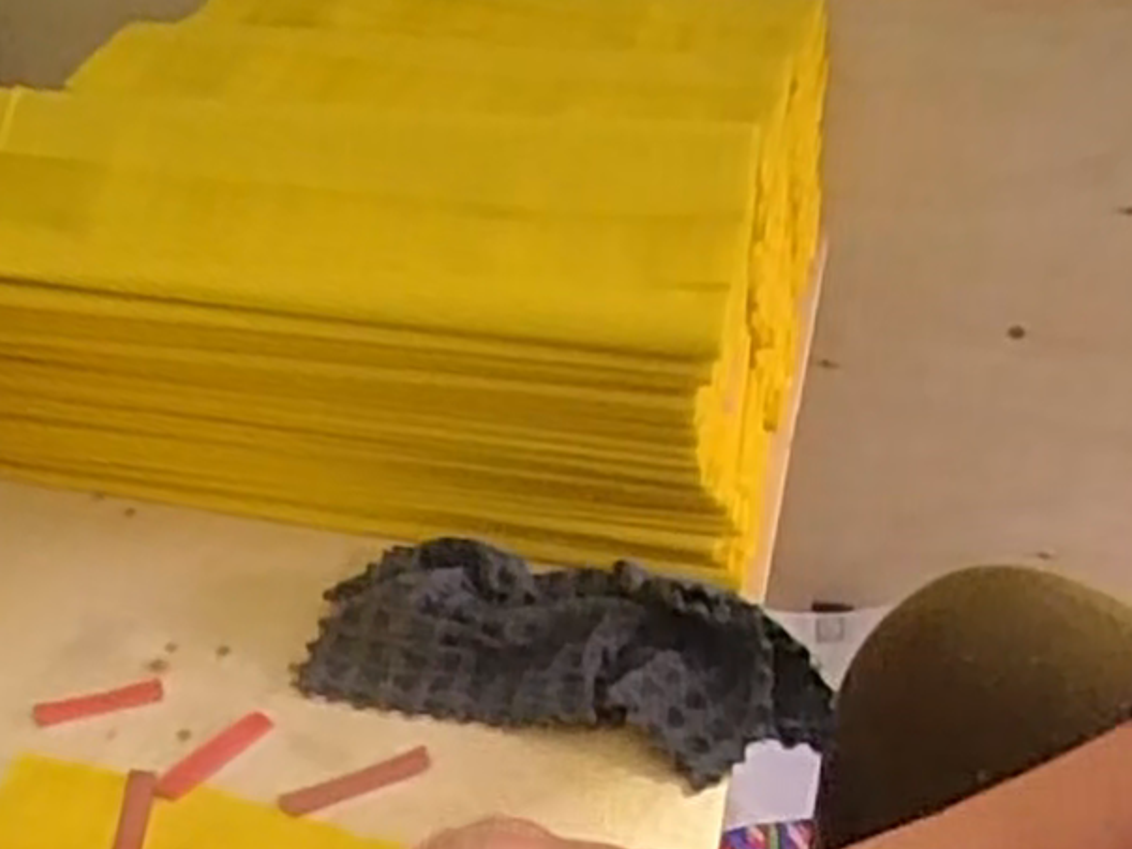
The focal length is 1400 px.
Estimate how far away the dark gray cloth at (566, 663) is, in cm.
52.1
